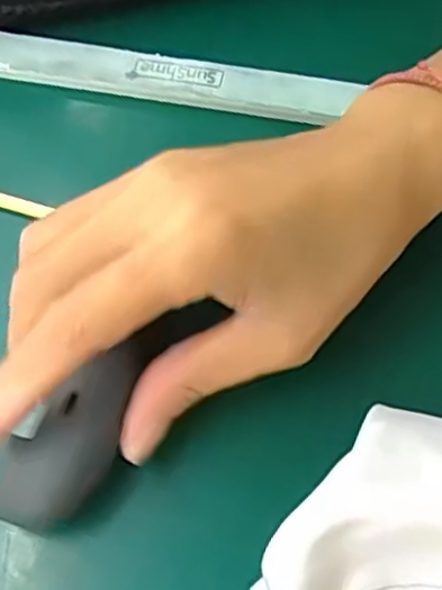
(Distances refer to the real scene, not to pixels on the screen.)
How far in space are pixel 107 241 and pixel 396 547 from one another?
0.118m

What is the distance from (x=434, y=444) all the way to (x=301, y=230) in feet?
0.266

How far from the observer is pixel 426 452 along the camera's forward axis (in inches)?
8.82

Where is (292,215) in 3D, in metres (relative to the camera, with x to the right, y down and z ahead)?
(0.020, -0.022, 0.200)

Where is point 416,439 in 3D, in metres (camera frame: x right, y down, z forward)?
(0.061, 0.044, 0.228)

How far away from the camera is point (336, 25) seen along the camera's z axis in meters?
0.328

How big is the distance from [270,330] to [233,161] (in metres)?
0.051

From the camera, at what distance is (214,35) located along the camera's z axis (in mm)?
329

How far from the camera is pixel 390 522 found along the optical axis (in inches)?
8.08

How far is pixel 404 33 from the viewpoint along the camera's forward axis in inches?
13.00

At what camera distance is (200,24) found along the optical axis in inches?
12.85

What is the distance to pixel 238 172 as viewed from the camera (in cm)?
20.4

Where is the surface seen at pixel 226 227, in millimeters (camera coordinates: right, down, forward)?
(2, -18, 190)

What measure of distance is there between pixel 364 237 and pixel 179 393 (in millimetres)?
73

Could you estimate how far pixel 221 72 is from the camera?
0.300m

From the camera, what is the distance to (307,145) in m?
0.223
